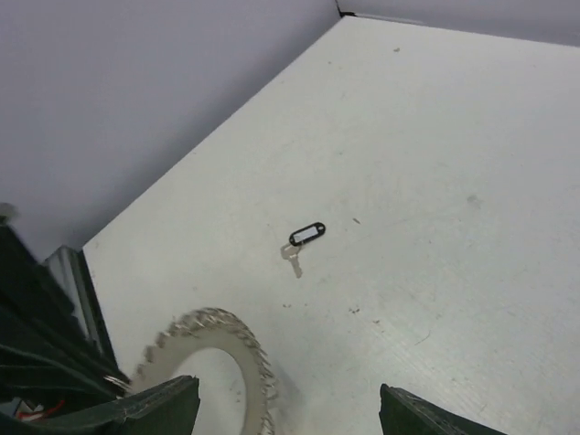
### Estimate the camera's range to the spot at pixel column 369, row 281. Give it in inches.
Looks like 14.6 inches.

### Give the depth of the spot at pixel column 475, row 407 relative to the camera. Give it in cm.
I'd say 27.2 centimetres.

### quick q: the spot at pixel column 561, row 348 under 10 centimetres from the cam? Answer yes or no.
no

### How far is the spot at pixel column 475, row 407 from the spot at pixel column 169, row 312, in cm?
Roughly 35.9 centimetres.

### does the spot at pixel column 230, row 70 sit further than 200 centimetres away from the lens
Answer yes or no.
no

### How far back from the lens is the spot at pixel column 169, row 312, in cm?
Estimated at 47.0 centimetres.

